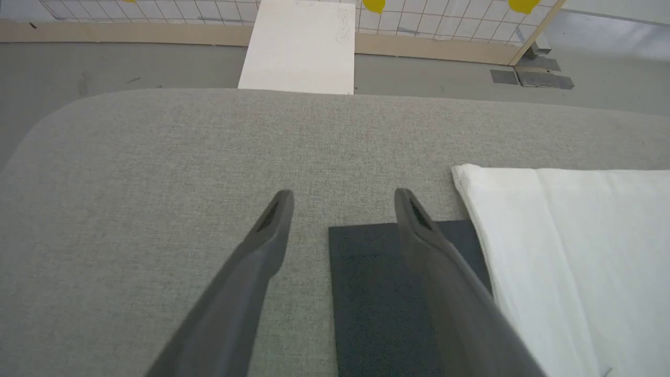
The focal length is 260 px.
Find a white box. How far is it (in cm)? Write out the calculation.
Position in the image: (301, 47)
Edges: (249, 43), (354, 49)
Apparent size = √((354 - 249)² + (49 - 43)²) = 105 px
Actual size ≈ 20.5 cm
Depth = focal length · actual size / apparent size = 260 · 20.5 / 105 = 50.8 cm
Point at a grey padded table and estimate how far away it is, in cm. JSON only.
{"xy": [131, 209], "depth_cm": 16.2}
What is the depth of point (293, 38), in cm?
50.6
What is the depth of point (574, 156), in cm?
17.5
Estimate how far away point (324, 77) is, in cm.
47.3
